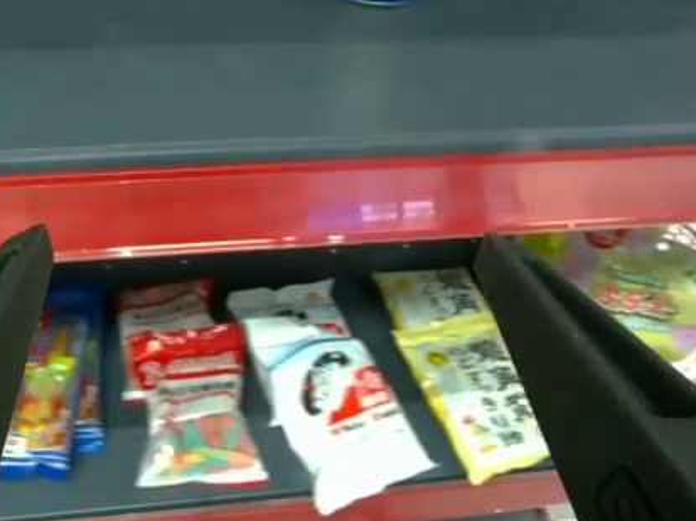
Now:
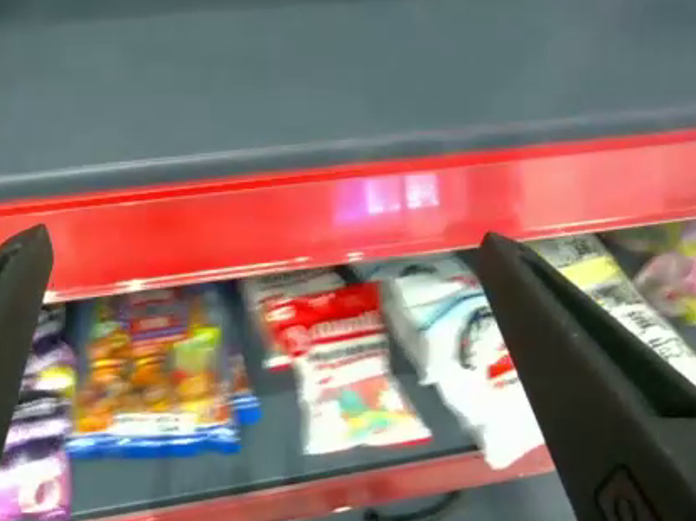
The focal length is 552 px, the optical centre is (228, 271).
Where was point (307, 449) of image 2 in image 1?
[139, 482]
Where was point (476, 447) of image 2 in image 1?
[309, 493]
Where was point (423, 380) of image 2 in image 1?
[272, 421]
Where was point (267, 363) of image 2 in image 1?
[121, 395]
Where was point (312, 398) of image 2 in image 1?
[154, 432]
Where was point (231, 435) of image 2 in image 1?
[62, 462]
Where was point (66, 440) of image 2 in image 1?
out of view
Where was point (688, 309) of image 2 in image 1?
hidden
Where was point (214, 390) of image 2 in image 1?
[56, 417]
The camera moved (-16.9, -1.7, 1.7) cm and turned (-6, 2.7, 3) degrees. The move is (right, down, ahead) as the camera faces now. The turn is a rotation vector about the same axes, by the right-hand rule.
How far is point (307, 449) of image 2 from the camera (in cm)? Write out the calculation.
In image 1: (139, 482)
Lens distortion: small
Corrected for the turn = (139, 482) rotated by (6, -2.7, -3) degrees = (125, 424)
Disparity in x = 125 - 307 = -182 px
Pixels from centre = 125 - 228 = -103 px
Depth = (focal length * move right - pixels from centre * move ahead) / disparity = (552 * (-16.9) - (-103) * 1.7) / (-182) = (-9328.8 - (-175.1)) / (-182) = -9153.7 / (-182) = 50.3 cm
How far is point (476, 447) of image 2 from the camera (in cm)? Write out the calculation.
In image 1: (309, 493)
Lens distortion: small
Corrected for the turn = (309, 493) rotated by (6, -2.7, -3) degrees = (290, 424)
Disparity in x = 290 - 476 = -186 px
Pixels from centre = 290 - 228 = 62 px
Depth = (focal length * move right - pixels from centre * move ahead) / disparity = (552 * (-16.9) - 62 * 1.7) / (-186) = (-9328.8 - 105.4) / (-186) = -9434.2 / (-186) = 50.7 cm
